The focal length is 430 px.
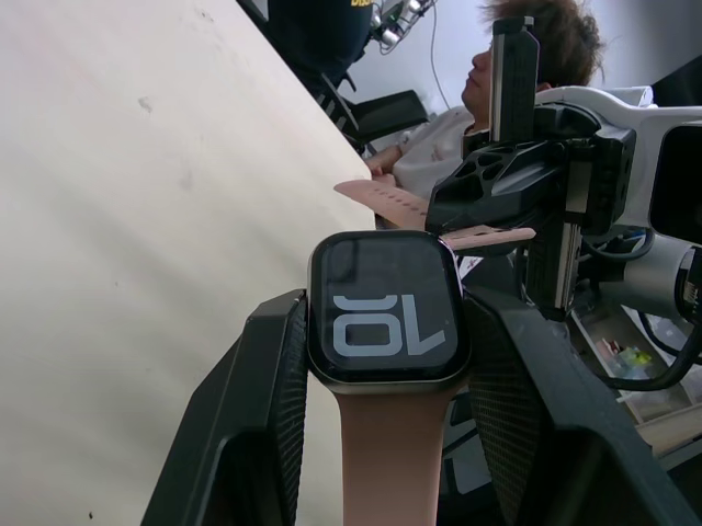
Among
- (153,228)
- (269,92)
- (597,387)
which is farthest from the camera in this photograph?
(269,92)

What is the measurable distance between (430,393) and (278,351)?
0.034 meters

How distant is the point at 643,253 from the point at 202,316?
0.948ft

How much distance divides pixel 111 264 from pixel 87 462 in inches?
3.07

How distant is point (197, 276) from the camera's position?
0.698 ft

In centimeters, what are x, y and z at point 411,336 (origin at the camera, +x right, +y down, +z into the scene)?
(1.3, 1.5, 9.0)

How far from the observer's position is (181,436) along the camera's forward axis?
0.200 feet

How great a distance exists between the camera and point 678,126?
0.501 ft

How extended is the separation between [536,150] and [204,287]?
15.8 cm

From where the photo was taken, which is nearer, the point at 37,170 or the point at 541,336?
the point at 541,336

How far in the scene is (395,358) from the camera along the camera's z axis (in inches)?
3.43

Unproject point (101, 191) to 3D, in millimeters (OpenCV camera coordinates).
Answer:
(-110, -33, 190)

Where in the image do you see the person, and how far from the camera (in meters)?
[566, 49], 0.852 meters

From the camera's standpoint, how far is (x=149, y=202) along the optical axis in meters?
0.213

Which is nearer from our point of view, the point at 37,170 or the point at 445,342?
the point at 445,342

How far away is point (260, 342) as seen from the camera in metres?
0.075

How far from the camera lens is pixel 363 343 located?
8.9 centimetres

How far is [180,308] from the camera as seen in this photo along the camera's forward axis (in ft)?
0.629
